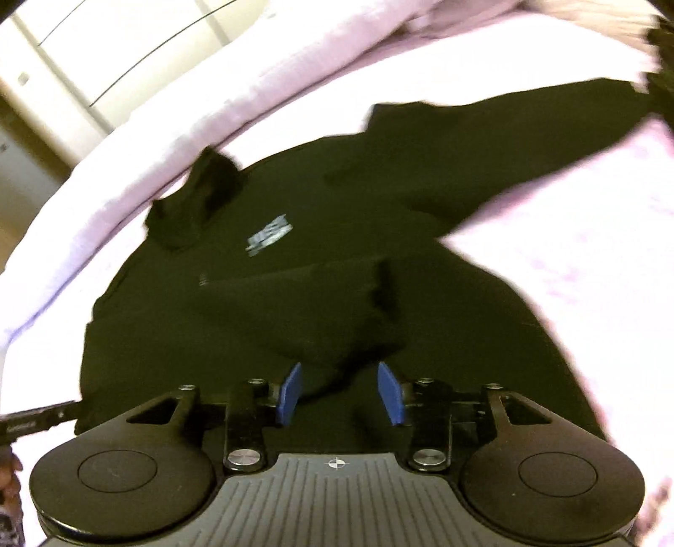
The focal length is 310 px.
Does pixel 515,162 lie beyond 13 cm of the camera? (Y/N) Y
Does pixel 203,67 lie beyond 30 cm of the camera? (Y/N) Y
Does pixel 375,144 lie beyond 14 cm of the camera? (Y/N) Y
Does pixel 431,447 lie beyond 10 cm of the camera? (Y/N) N
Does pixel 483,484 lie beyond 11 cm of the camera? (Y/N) N
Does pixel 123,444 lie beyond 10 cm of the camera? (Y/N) N
